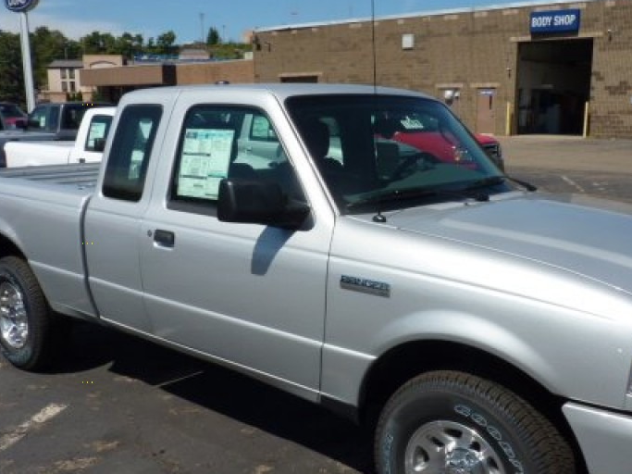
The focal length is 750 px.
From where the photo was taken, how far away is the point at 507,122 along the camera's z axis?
3564 cm

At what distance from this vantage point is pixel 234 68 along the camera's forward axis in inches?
2256

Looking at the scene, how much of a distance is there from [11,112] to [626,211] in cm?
2075

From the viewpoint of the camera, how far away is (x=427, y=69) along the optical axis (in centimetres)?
3799

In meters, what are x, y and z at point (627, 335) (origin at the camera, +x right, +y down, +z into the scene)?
(1.01, 0.32, 2.35)

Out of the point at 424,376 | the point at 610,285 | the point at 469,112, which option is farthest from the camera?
the point at 469,112

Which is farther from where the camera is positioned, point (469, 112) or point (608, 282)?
point (469, 112)

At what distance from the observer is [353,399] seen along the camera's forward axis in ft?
10.6

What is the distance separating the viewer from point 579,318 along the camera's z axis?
2.45 m

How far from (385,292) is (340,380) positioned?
518mm

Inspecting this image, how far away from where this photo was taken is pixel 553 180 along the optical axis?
1758 cm

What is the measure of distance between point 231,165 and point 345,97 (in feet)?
2.28

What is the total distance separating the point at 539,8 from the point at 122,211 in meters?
33.0

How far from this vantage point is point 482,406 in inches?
106

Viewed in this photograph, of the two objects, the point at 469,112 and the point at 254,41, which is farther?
the point at 254,41

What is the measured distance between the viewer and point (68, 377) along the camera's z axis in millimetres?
5235

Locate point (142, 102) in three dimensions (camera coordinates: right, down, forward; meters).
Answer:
(-0.98, -0.76, 4.37)

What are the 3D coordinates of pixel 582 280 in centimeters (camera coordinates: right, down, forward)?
(92, 15, 253)

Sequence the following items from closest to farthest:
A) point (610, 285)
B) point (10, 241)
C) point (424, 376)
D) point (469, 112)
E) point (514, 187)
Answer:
point (610, 285)
point (424, 376)
point (514, 187)
point (10, 241)
point (469, 112)

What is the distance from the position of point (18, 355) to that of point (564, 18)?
3216 cm

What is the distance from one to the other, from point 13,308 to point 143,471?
6.83 ft

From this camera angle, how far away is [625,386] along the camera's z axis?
2363mm

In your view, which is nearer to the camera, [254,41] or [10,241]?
[10,241]
